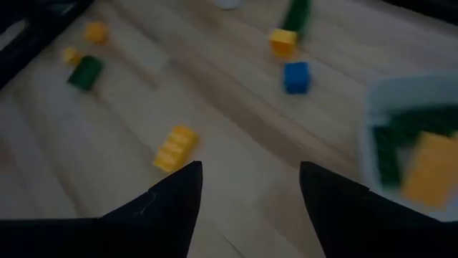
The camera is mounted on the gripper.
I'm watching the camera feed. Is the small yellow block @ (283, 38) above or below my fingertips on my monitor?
In the frame, the small yellow block @ (283, 38) is above the fingertips.

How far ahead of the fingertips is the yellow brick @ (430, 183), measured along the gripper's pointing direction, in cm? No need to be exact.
Looks like 8 cm.

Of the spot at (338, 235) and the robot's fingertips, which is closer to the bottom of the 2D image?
The spot at (338, 235) is closer to the bottom edge than the robot's fingertips.

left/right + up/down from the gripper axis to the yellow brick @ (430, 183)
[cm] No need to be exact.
Go 17 cm to the right and 6 cm down.

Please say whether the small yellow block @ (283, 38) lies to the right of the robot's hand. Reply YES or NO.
YES

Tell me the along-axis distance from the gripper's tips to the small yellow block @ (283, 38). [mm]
Approx. 244 mm.

